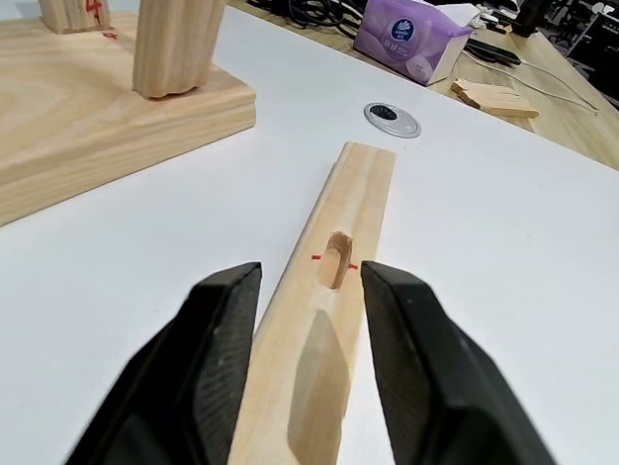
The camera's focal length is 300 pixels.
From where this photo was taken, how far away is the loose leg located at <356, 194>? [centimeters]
Roughly 17.0 centimeters.
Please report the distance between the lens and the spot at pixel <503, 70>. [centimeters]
Roughly 60.8 centimeters.
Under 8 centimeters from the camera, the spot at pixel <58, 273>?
No.
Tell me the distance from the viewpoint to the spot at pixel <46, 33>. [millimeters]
Roughly 195 millimeters.
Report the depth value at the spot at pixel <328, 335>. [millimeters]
Roughly 111 millimeters.
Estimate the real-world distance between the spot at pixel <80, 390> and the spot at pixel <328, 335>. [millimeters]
Roughly 85 millimeters.
